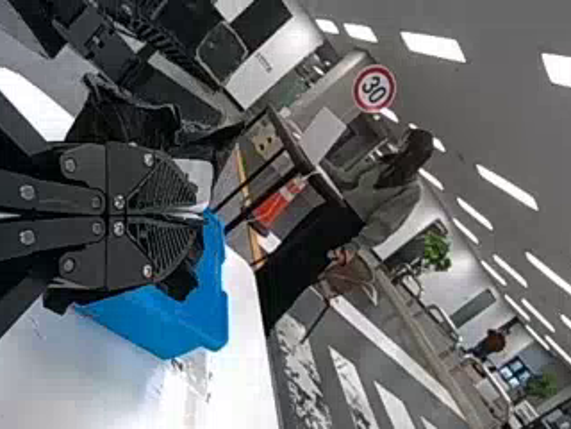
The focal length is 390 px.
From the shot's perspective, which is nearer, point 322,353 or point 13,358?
point 13,358

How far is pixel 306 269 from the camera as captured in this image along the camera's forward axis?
215.5 cm

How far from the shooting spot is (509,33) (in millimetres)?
2806

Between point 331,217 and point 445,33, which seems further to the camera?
point 445,33

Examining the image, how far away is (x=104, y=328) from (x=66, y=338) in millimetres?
47

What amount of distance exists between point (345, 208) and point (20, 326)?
1754 millimetres

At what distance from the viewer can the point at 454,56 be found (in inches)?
144.38

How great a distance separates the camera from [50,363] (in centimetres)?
36.5

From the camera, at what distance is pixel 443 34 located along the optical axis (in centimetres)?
362.0

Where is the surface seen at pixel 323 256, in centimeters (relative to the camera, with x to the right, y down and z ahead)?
(21.5, 23.1, 213.5)

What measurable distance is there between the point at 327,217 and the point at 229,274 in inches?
52.87

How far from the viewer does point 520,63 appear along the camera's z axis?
2.921m

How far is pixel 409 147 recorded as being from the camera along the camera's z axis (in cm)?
225.6

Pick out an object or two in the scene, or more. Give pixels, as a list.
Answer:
- package (124, 118)

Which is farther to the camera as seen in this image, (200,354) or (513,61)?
(513,61)

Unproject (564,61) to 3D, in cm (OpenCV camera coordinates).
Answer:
(186.7, -102.4, 242.6)

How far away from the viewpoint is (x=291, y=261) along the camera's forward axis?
7.061ft

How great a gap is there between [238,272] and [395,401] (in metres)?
3.224
